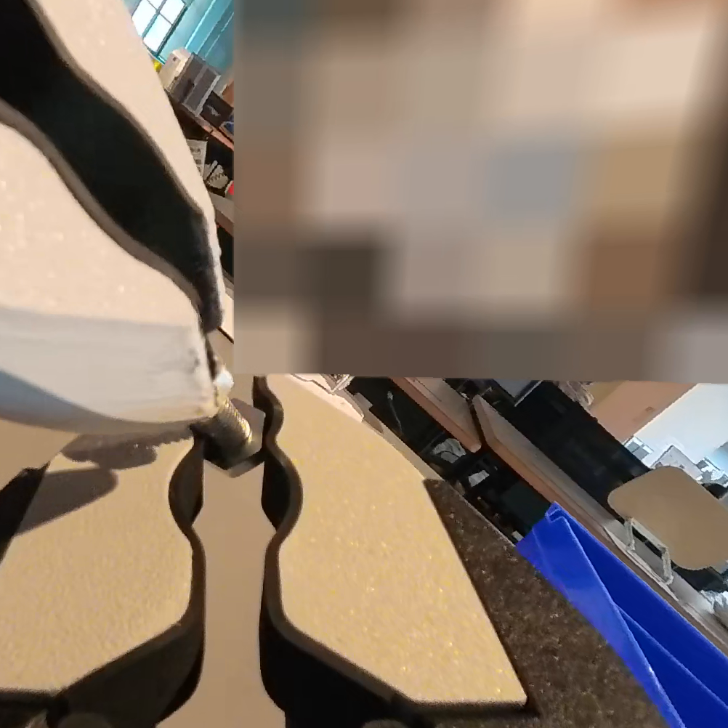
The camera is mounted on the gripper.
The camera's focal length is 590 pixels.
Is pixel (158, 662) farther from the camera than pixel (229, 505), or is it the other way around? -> pixel (229, 505)
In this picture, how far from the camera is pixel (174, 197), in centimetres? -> 7.8
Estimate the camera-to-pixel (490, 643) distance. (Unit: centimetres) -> 7.0
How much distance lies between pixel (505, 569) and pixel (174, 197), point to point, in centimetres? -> 6.7
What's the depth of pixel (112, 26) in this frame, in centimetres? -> 7.4
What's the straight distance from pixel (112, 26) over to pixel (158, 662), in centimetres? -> 7.9
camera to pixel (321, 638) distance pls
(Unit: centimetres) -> 6.6
